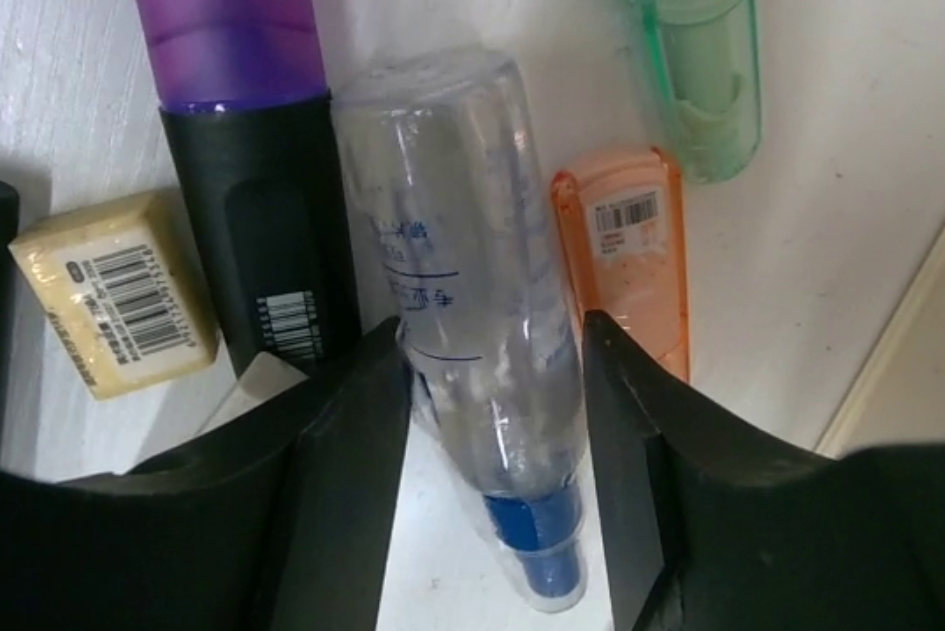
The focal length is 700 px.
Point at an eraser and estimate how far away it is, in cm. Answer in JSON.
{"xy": [106, 273], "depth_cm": 11.7}
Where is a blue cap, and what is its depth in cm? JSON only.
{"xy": [531, 528], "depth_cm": 14.8}
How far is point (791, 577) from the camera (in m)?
0.039
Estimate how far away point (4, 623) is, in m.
0.035
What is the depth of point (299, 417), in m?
0.090
